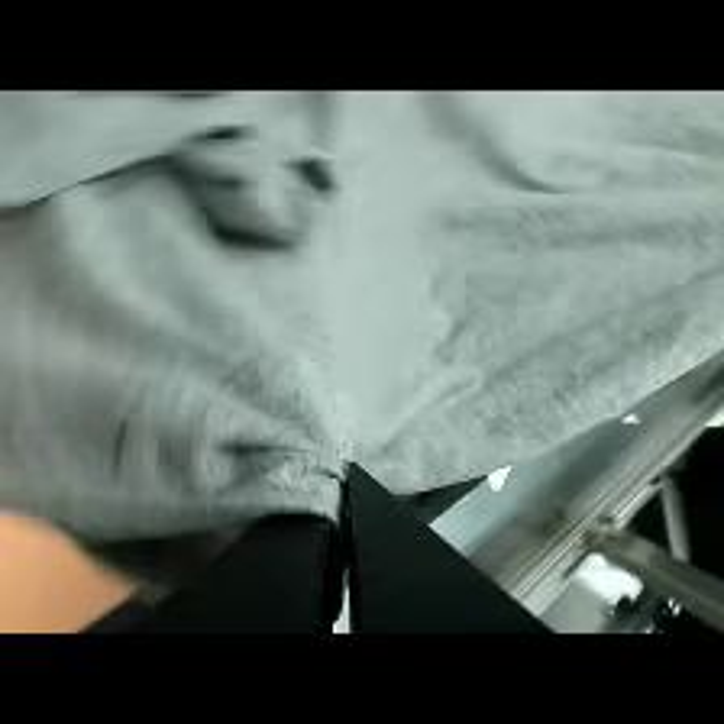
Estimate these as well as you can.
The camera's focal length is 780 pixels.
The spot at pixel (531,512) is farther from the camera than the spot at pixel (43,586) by 0.25 m.
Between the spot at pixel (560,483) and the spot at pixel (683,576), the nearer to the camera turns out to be the spot at pixel (683,576).
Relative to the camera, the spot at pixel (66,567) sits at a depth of 0.35 m.
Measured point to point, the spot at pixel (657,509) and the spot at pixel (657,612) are 0.10 m apart.
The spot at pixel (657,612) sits 0.71 m from the camera.
